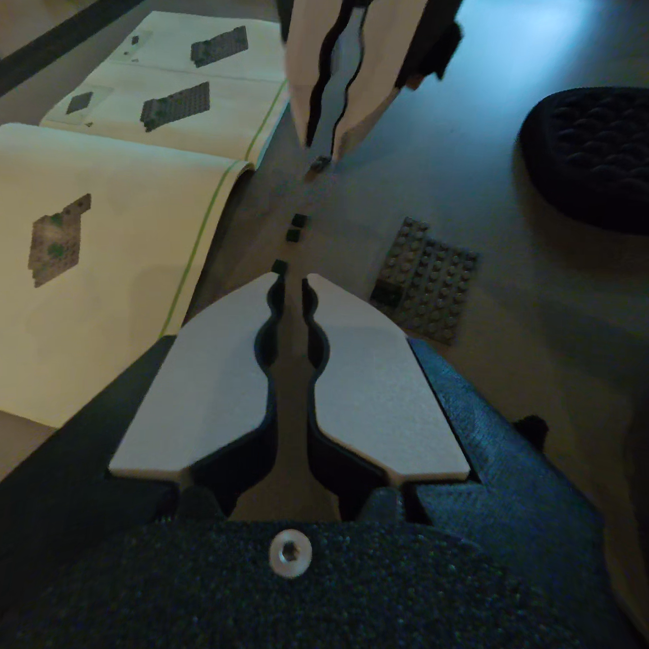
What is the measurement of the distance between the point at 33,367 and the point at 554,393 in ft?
0.862

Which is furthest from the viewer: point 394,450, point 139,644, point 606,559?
point 606,559

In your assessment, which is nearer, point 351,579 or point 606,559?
point 351,579

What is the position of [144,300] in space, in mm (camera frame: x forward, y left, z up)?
(193, 100, 14)

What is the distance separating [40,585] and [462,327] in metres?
0.193

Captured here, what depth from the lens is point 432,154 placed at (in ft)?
0.857

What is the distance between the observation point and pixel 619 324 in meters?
0.207

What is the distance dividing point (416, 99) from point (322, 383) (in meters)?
0.293

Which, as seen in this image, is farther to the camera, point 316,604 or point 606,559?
point 606,559

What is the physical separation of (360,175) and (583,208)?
0.139 metres

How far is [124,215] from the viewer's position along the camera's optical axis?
20.5 cm

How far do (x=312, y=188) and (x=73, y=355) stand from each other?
0.176m

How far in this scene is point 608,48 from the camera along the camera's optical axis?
0.326 m

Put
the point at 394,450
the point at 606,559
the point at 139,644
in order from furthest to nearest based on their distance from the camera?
the point at 606,559, the point at 394,450, the point at 139,644

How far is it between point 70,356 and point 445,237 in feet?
0.734

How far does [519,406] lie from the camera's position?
0.608ft

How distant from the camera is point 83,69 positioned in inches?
11.72

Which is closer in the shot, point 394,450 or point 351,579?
point 351,579

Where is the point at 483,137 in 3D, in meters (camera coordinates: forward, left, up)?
(0.271, -0.117, 0.139)

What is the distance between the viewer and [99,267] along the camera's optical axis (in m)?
0.197

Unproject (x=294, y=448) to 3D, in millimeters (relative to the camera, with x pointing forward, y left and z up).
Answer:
(171, 15, -57)

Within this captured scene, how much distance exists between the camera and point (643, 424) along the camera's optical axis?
184mm

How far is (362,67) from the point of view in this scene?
18.8 cm
